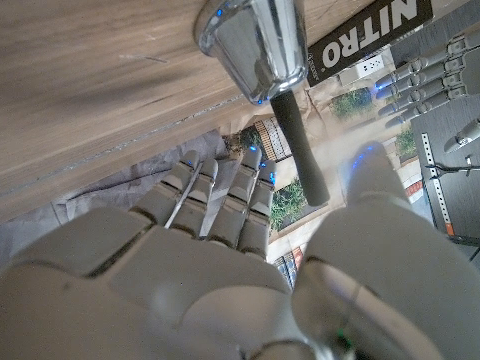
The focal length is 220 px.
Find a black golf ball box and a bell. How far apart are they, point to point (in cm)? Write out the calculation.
Black golf ball box: at (371, 31), depth ≈ 23.7 cm
Bell: at (256, 45), depth ≈ 11.7 cm
Gap in the image plane ≈ 15.8 cm
Depth gap = 23.7 − 11.7 = 12.0 cm
Total distance = √(gap in the image plane² + depth gap²) = √(15.8² + 12.0²) = 19.8 cm
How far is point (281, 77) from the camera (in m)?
0.126
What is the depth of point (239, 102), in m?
0.418
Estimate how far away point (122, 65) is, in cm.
13.1
